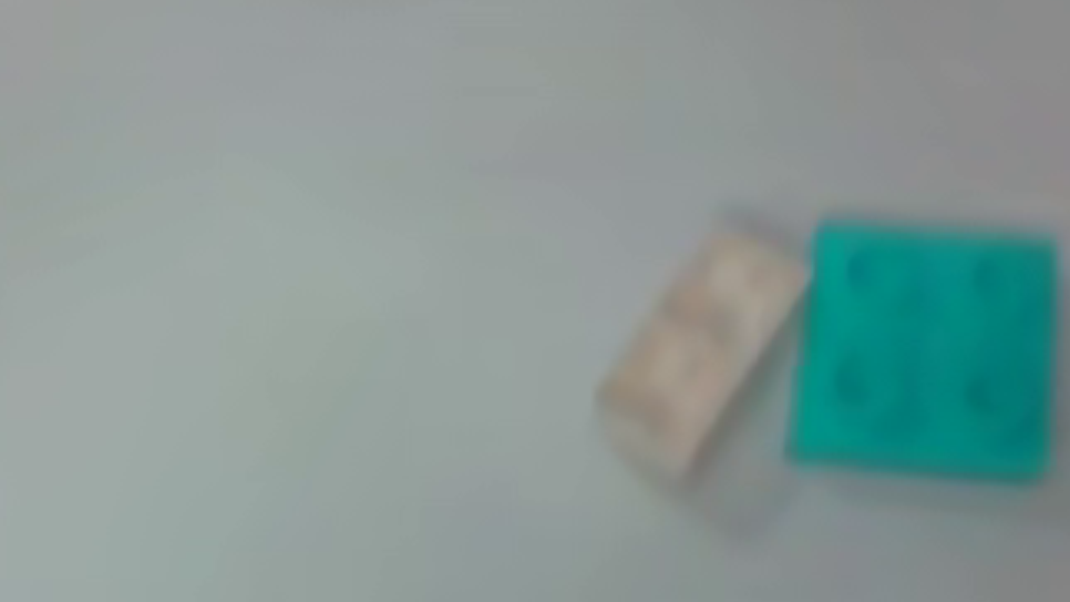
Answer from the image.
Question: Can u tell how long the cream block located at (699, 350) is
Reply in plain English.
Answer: 3.4 cm or so.

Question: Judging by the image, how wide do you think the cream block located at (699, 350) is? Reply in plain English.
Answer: I'd put it at 1.5 cm.

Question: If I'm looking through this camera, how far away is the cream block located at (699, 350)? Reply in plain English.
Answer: 27.4 cm, roughly.

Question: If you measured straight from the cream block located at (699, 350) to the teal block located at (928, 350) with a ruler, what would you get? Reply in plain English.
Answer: About 2.9 cm apart.

